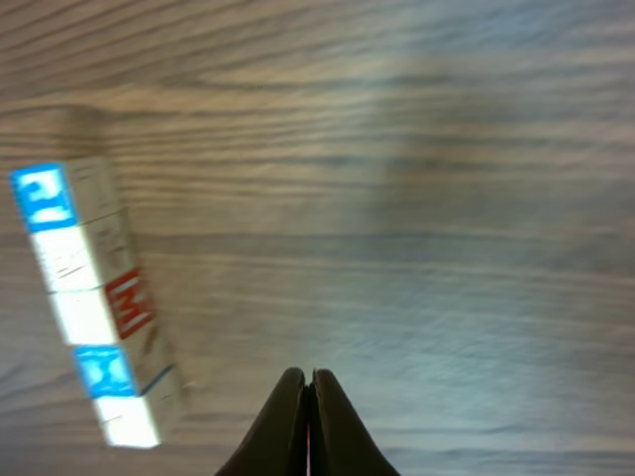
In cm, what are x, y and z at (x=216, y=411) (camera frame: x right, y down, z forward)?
(-5.8, 9.9, 24.2)

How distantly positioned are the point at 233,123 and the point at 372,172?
0.065m

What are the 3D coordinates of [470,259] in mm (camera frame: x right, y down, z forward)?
(63, 9, 179)

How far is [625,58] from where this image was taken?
0.145 m

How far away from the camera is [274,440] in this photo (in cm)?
6.3

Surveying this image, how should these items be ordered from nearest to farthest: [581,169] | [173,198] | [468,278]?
1. [581,169]
2. [468,278]
3. [173,198]

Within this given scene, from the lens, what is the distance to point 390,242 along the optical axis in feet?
0.609

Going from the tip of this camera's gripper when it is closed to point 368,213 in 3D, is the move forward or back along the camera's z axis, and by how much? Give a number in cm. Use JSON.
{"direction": "forward", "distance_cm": 9.0}

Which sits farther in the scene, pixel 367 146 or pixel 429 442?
pixel 429 442

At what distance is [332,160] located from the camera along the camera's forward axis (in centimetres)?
18.2

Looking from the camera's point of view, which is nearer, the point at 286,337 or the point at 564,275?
the point at 564,275

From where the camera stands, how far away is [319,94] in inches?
6.90

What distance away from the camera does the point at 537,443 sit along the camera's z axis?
0.195 metres

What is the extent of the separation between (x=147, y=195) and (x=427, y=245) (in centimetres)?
13.7

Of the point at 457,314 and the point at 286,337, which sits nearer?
the point at 457,314

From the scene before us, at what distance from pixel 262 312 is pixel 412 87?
124 millimetres

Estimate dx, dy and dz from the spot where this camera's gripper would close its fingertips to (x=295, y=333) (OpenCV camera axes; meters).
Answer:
(-0.008, 0.013, 0.117)

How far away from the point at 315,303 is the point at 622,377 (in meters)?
0.131

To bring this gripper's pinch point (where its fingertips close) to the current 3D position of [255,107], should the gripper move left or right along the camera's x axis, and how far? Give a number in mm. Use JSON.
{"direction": "left", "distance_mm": 24}

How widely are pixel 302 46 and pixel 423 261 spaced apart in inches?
4.00

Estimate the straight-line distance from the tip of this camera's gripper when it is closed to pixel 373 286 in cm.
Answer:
10.4

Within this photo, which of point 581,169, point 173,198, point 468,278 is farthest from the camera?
point 173,198

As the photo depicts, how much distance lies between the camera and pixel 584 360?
0.586 ft

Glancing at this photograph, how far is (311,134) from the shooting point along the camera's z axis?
0.593 feet

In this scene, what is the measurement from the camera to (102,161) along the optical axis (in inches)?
8.36

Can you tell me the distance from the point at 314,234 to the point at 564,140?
0.341ft

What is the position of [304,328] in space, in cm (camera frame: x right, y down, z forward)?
(-0.6, 4.4, 21.0)
